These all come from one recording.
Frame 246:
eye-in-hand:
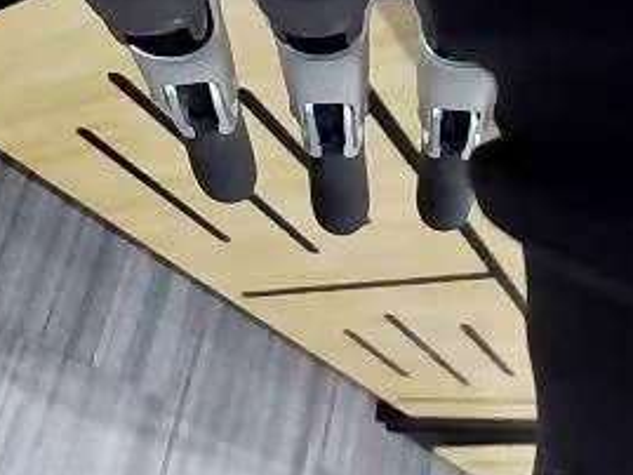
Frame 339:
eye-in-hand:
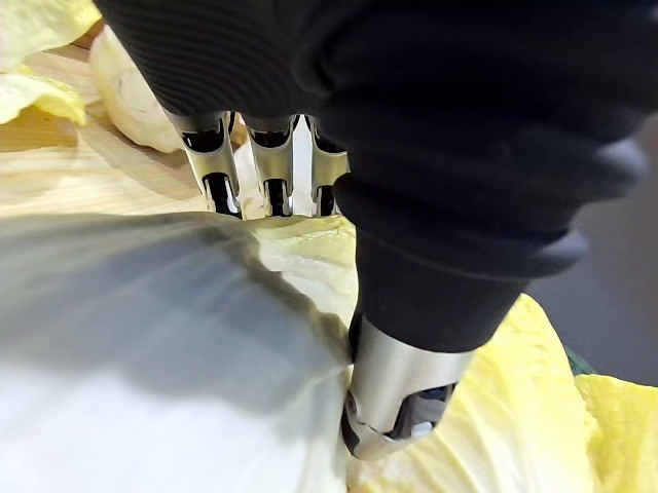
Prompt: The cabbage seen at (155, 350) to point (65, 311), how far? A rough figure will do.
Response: 3 cm.

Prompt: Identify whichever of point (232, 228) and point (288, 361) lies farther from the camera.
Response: Point (232, 228).

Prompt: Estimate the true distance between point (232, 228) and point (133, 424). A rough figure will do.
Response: 8 cm.

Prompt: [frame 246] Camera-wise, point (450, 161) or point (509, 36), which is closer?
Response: Point (509, 36).

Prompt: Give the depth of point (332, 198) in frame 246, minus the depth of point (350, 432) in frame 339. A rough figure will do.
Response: 10 cm.

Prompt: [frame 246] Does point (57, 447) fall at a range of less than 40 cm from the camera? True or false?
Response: False.

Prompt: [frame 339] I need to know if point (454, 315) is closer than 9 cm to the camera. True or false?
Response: True.

